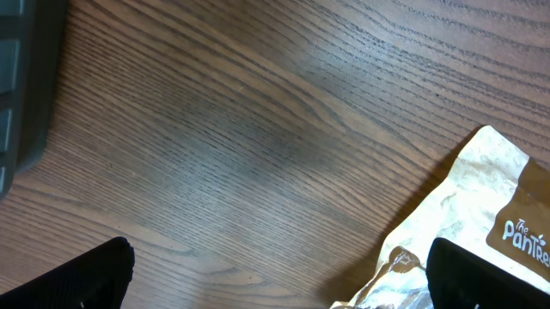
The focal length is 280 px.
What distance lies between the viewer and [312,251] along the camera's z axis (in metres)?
0.229

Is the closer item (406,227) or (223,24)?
(223,24)

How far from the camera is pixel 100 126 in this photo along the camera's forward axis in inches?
7.61

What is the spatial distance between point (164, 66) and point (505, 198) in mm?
240

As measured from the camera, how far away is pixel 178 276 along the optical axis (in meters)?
0.247

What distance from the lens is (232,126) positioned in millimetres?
189

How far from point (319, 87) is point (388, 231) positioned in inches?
4.96

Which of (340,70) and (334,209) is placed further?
(334,209)

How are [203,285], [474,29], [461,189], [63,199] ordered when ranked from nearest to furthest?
[474,29] < [461,189] < [63,199] < [203,285]

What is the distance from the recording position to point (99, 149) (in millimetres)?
201

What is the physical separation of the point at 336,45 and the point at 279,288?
204mm

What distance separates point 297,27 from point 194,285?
0.228 meters

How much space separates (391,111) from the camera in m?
0.181

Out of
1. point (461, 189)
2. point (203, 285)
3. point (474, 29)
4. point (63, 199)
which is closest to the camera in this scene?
point (474, 29)

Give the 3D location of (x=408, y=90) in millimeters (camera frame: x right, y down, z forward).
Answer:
(83, -41, 175)

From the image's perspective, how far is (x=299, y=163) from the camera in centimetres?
19.8

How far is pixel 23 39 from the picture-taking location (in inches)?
5.05

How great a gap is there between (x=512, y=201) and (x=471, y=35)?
0.374ft

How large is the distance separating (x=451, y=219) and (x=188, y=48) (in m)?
0.205

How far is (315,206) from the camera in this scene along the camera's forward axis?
0.212 meters

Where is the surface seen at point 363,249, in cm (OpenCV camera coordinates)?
(7.1, 7.6, 22.6)

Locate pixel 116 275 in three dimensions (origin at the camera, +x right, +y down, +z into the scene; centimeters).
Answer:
(-4.7, 3.5, 8.1)
